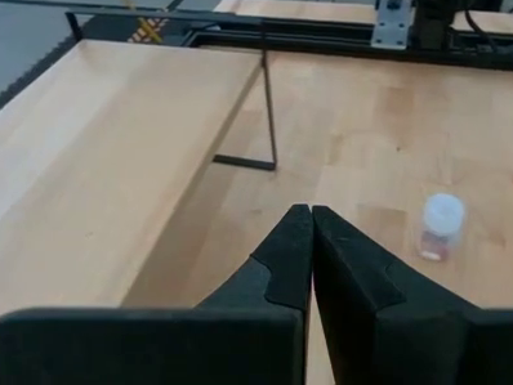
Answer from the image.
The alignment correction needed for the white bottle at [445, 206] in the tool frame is 134 mm to the right and 104 mm down.
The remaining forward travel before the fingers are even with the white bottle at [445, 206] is 220 mm.
